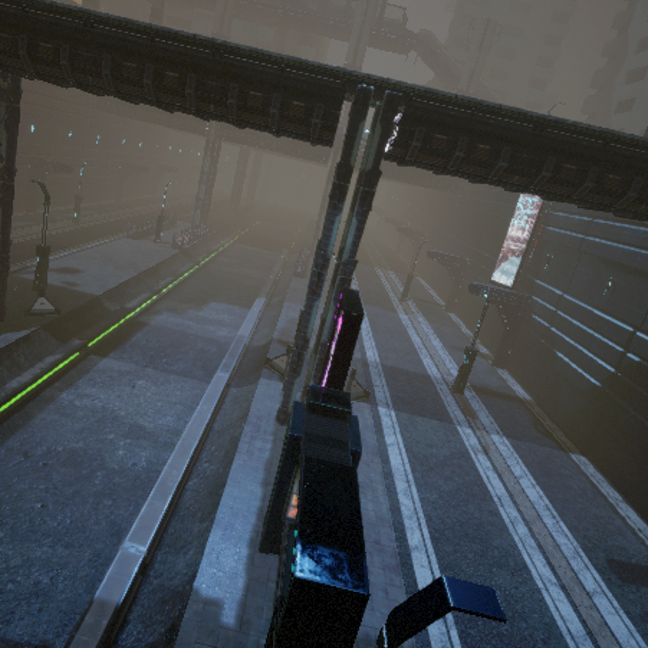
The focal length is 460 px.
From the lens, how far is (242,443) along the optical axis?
15786 millimetres

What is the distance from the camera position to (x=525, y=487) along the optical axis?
18044 millimetres

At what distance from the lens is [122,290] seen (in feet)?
90.2

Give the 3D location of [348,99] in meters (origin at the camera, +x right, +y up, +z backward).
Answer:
(0.90, 8.66, -17.12)

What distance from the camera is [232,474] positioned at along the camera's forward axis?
14188mm

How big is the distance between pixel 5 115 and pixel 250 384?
14.6 m

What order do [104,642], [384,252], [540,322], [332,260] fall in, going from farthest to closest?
[384,252] → [332,260] → [540,322] → [104,642]

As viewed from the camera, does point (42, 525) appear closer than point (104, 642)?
No

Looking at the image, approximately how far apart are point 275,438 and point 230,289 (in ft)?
69.1

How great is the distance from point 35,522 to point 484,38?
61801mm

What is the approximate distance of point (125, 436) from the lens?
1617 centimetres

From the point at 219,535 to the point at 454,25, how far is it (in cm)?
8043

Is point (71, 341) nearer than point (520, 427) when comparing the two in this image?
Yes

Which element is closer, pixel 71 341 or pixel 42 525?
pixel 42 525

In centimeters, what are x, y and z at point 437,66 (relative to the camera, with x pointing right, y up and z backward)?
(1424, 3274, -5689)

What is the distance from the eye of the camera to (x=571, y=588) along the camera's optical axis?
45.2 feet

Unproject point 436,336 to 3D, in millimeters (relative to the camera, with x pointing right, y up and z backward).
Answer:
(7795, -756, -33447)

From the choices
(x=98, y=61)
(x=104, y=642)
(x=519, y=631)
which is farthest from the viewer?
(x=98, y=61)

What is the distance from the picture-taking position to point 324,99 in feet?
44.4

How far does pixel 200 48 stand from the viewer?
1369 centimetres

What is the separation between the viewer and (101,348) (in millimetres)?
21511

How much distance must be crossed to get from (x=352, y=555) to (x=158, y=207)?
58.7 meters

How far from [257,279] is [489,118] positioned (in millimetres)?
28059
